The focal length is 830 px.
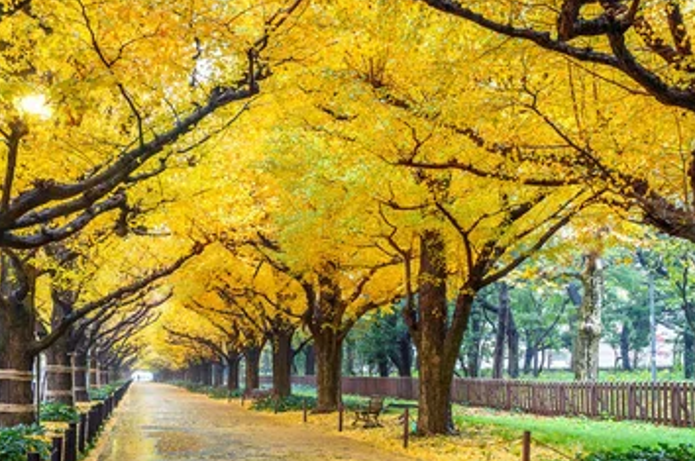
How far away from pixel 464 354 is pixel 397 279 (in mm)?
30264

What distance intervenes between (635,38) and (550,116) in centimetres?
203

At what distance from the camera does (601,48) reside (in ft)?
37.7

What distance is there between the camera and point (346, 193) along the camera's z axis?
58.7 feet

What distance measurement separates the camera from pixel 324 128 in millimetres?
17300

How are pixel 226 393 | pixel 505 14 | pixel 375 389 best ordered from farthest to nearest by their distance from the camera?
pixel 226 393, pixel 375 389, pixel 505 14

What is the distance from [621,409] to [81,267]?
54.4 feet

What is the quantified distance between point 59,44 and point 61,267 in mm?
11539

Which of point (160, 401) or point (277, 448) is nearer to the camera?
point (277, 448)

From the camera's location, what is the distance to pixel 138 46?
31.1 feet

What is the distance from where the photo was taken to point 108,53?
9645mm

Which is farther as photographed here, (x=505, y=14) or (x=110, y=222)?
(x=110, y=222)

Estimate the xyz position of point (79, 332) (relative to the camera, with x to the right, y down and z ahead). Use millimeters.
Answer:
(-9336, 3559, 28492)

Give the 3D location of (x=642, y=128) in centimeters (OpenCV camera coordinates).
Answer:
(431, -148, 1231)

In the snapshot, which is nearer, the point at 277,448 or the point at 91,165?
the point at 91,165

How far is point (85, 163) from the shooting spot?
13.7 metres

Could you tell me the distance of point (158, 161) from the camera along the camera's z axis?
42.1 ft

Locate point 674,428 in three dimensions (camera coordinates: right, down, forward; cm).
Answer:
(874, 532, 2218)

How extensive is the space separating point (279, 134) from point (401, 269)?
31.7ft

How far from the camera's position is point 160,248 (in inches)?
1089

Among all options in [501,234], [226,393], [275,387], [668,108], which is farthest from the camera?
[226,393]

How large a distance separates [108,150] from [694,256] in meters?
34.3

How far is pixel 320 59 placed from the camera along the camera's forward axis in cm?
1199
